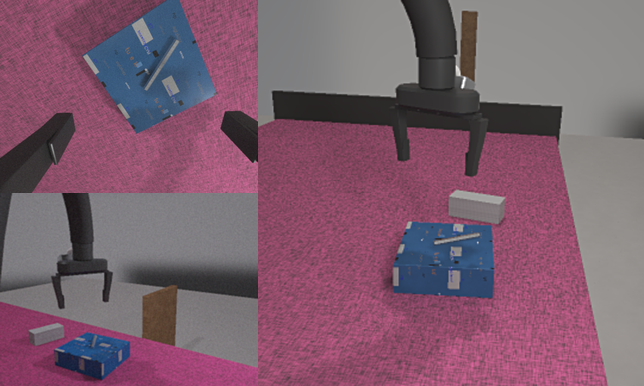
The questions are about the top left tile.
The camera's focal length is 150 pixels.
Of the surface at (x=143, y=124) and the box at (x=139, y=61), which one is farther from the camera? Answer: surface at (x=143, y=124)
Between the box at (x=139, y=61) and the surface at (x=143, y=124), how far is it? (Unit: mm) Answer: 105
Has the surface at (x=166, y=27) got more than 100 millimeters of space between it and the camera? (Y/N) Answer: Y
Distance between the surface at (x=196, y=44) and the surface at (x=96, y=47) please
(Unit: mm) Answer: 135
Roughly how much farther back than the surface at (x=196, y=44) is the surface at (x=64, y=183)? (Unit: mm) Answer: 166
